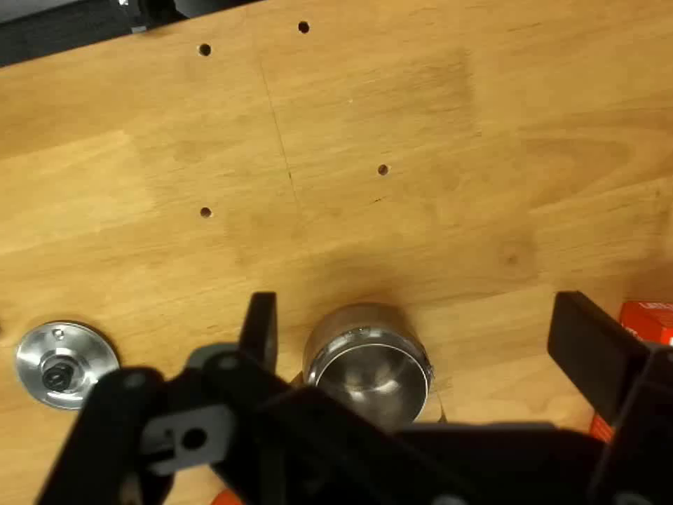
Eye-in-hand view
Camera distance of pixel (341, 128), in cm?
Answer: That's 43.6cm.
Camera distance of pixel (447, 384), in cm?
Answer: That's 52.5cm.
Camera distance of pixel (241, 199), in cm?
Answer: That's 45.0cm.
